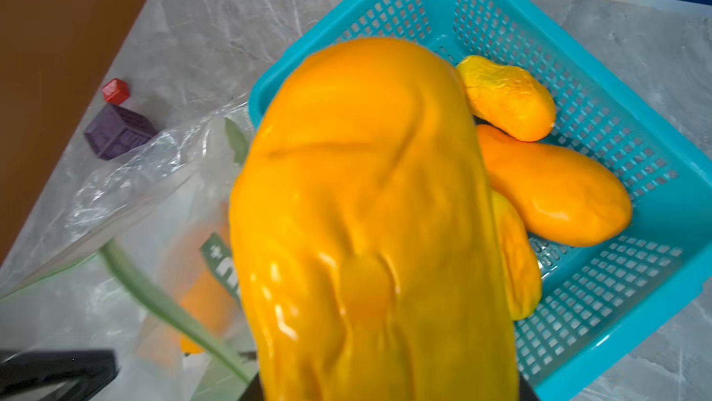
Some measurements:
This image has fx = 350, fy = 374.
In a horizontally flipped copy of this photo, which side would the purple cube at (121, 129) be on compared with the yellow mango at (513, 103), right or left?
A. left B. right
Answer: B.
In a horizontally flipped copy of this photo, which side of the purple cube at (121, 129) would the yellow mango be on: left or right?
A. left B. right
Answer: A.
